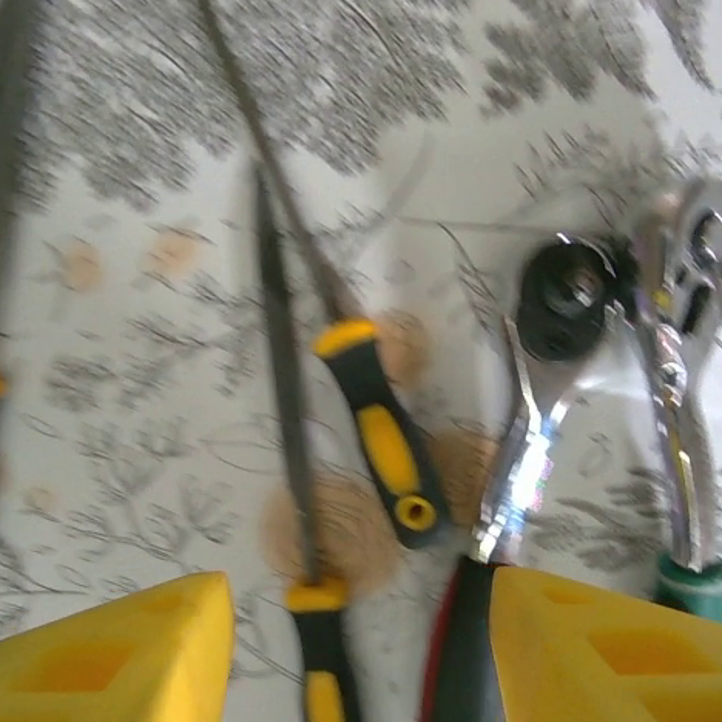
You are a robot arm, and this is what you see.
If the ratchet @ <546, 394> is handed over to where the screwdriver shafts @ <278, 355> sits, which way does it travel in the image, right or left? Left.
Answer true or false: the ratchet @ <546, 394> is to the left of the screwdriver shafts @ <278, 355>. False.
